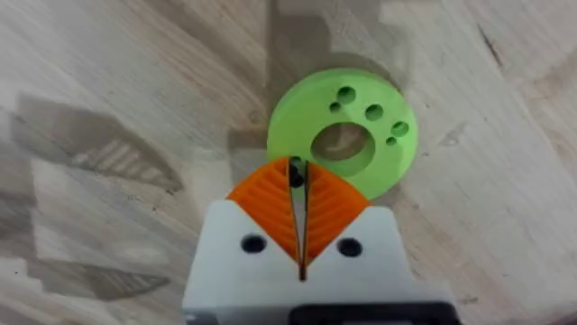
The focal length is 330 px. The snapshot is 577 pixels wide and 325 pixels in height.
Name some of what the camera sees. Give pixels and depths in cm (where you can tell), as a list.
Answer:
- small dark screw (295, 171)
- lime green disc (343, 135): 21.1 cm

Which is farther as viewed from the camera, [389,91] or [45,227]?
[45,227]

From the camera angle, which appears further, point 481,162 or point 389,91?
point 481,162

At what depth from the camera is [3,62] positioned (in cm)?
18.1

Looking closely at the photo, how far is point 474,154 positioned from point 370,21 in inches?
4.52

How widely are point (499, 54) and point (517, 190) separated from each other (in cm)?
10.5

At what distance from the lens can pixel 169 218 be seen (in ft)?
0.792

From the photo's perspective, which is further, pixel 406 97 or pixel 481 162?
pixel 481 162

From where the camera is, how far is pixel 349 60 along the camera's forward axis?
0.185 metres

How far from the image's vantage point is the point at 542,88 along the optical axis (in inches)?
7.70

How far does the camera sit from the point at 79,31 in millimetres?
174

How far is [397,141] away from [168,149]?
144 millimetres

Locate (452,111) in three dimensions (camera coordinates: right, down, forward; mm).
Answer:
(98, -28, 202)

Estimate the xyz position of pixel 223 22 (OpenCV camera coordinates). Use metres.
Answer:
(-0.036, -0.071, 0.173)

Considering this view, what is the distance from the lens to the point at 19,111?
0.644ft

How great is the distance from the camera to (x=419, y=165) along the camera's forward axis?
22.2 centimetres

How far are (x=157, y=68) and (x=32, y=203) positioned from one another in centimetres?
14.3

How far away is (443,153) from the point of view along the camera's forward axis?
0.217 metres
